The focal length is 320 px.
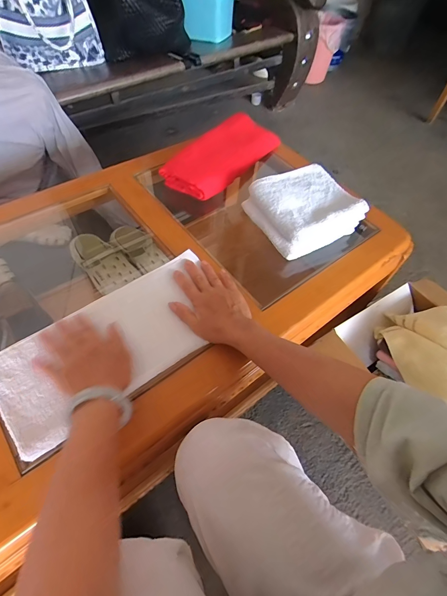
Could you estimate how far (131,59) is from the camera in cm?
121.2

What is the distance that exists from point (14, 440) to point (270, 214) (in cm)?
53.1

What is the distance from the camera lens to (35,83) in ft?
2.777

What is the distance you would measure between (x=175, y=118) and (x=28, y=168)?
806mm

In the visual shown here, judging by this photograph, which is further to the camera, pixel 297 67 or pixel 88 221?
pixel 297 67

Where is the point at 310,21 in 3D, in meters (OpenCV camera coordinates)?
(0.384, -1.225, 1.401)

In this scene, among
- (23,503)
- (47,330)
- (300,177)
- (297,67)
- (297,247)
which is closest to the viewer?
(23,503)

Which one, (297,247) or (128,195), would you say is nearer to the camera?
(297,247)

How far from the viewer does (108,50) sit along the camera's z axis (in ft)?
3.811

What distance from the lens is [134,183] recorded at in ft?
2.302

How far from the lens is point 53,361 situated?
421 millimetres

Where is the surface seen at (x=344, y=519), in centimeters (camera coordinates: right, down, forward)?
(15.1, 27.7, 39.7)

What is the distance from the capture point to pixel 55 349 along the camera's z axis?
44.3 cm

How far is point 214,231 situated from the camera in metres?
1.202

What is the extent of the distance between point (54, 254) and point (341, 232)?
0.963 meters

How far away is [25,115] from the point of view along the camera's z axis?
0.846m

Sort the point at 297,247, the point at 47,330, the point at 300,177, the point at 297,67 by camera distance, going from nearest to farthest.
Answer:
the point at 47,330
the point at 297,247
the point at 300,177
the point at 297,67

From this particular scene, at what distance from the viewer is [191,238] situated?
0.618 m

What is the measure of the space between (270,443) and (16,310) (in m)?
0.702

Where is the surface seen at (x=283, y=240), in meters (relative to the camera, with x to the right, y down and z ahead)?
(0.114, -0.109, 0.603)

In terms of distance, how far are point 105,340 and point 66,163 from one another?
0.844 meters

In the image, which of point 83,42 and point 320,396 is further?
point 83,42

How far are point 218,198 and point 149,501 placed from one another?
920 mm
